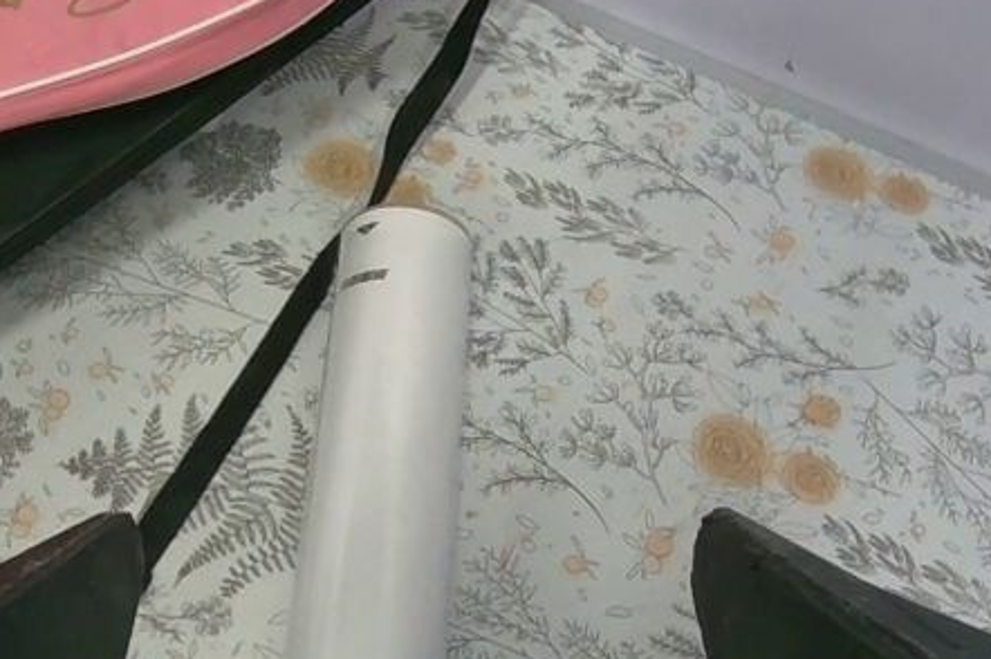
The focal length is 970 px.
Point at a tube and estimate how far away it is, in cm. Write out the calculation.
Pixel: (377, 536)
Opposite edges: (297, 569), (451, 586)
Size in pixels = sqrt((451 - 297)^2 + (586 - 569)^2) = 155 px
True size ≈ 6.4 cm
Distance from the camera = focal length * true size / size in pixels = 970 * 6.4 / 155 = 40.1 cm
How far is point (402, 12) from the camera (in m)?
0.608
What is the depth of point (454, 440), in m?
0.433
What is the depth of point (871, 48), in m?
0.562
